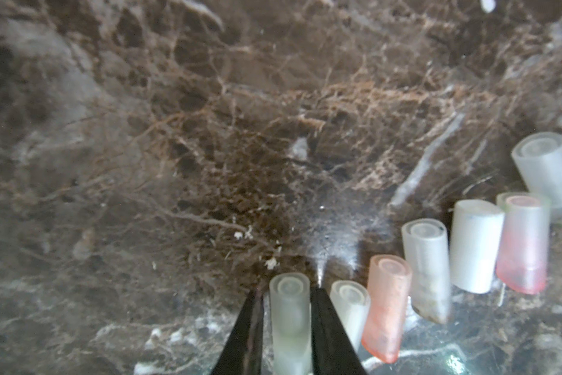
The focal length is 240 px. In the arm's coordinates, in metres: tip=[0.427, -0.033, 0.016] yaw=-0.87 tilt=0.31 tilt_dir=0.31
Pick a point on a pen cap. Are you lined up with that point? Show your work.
Pen cap: pixel (291, 326)
Going straight down, the gripper lands at: (287, 302)
Error right in the image ≈ 0.001 m
Error up in the image ≈ -0.003 m
Image right, in the arm's axes = (cos(yaw), sin(yaw)) = (cos(-0.87), sin(-0.87)) = (0.645, -0.764)
Image up, in the arm's axes = (-sin(yaw), cos(yaw)) = (0.764, 0.645)
Move = error right × image right + error up × image up = 0.001 × (0.645, -0.764) + (-0.003) × (0.764, 0.645) = (-0.002, -0.003) m
Goal = tip + move = (0.427, -0.033) + (-0.002, -0.003) = (0.425, -0.036) m
Distance to move = √((-0.002)² + (-0.003)²) = 0.004 m
Lined up (within 0.02 m)? 0.004 < 0.02, so yes
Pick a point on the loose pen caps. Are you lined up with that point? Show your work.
Loose pen caps: pixel (476, 250)
Going straight down, the gripper lands at: (287, 302)
Error right in the image ≈ 0.071 m
Error up in the image ≈ 0.022 m
Image right, in the arm's axes = (cos(yaw), sin(yaw)) = (cos(-0.87), sin(-0.87)) = (0.645, -0.764)
Image up, in the arm's axes = (-sin(yaw), cos(yaw)) = (0.764, 0.645)
Move = error right × image right + error up × image up = 0.071 × (0.645, -0.764) + 0.022 × (0.764, 0.645) = (0.063, -0.040) m
Goal = tip + move = (0.427, -0.033) + (0.063, -0.040) = (0.490, -0.073) m
Distance to move = √(0.063² + (-0.040)²) = 0.075 m
Lined up (within 0.02 m)? 0.075 ≥ 0.02, so no
